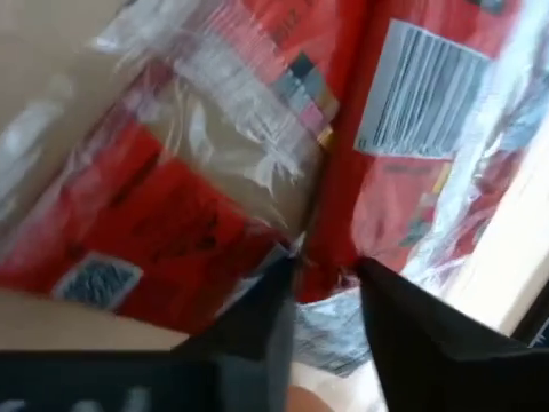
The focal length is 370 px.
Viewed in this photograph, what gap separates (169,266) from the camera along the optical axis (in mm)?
95

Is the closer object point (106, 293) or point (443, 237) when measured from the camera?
point (106, 293)

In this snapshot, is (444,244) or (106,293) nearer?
(106,293)

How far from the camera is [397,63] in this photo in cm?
9.0

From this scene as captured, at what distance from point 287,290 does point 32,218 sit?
54 millimetres

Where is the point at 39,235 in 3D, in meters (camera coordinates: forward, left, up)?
(0.077, 0.047, -0.006)

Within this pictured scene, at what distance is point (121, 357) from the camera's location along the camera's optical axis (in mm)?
36

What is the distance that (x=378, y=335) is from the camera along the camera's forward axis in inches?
3.40

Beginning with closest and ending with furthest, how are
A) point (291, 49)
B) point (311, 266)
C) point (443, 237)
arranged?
point (291, 49)
point (311, 266)
point (443, 237)

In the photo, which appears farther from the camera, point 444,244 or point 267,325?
point 444,244

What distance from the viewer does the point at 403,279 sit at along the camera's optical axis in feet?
0.286

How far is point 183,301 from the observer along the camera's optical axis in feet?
0.336

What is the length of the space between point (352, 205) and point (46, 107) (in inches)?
2.85

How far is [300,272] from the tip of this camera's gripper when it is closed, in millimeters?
10

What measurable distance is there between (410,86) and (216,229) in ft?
0.207

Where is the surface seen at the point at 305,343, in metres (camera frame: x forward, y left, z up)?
(0.126, -0.011, -0.047)

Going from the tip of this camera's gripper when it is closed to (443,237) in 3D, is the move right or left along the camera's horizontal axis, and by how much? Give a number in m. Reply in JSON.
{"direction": "right", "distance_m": 0.054}

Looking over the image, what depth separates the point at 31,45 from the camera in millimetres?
63

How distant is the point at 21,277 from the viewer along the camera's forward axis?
0.078 meters

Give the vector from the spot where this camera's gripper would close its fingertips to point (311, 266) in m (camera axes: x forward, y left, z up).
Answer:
(0.001, 0.006, 0.001)

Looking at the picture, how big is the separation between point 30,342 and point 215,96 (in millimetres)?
70

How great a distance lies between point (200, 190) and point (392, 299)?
2.00 inches

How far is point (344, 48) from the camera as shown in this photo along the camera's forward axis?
91mm

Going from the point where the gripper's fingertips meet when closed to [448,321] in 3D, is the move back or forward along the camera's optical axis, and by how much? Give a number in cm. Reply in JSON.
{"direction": "back", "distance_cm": 4.3}

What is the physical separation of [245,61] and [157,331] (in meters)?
0.077

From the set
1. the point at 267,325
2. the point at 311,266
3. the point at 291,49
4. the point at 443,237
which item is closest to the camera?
the point at 267,325

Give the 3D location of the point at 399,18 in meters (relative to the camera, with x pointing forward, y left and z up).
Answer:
(0.087, -0.030, 0.045)
